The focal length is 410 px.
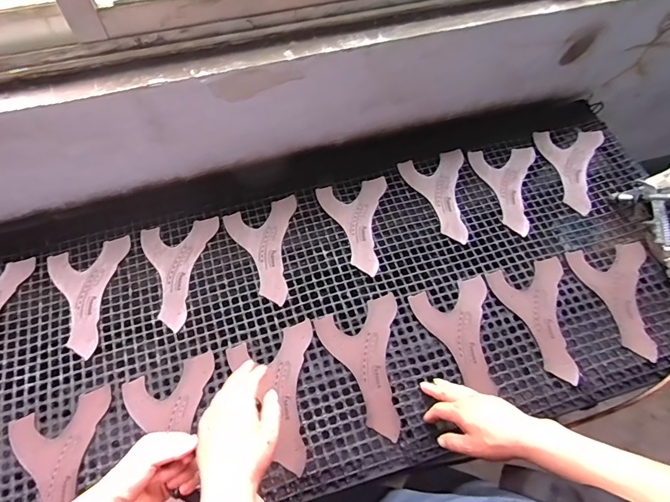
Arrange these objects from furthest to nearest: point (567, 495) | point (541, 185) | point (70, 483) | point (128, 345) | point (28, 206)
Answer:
point (541, 185), point (28, 206), point (128, 345), point (70, 483), point (567, 495)

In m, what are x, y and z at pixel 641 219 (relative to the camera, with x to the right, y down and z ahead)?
(0.610, -0.064, 0.864)

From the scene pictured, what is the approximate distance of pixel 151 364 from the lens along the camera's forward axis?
2.215 ft

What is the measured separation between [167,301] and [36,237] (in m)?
0.305

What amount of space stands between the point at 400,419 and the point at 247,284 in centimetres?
35.1

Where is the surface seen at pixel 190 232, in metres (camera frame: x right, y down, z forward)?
(-0.292, -0.036, 0.793)

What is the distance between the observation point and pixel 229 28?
64.0cm

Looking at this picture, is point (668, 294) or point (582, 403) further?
point (668, 294)

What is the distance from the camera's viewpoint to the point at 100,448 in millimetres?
611

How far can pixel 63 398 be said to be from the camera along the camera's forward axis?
2.102ft

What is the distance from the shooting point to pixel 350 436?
643 mm

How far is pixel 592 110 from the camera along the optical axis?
3.569 ft

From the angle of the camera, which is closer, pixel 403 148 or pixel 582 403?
pixel 582 403

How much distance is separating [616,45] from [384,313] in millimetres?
815

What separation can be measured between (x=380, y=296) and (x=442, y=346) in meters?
0.136

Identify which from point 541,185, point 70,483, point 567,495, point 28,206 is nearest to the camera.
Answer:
point 567,495

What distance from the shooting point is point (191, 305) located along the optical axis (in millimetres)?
727

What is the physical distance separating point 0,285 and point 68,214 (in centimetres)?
17.4

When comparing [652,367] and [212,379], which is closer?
[212,379]

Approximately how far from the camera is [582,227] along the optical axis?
888 mm

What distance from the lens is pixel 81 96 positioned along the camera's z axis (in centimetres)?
60.4

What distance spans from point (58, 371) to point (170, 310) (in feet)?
0.671

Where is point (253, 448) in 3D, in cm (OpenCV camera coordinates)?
(-8.9, 21.2, 43.3)
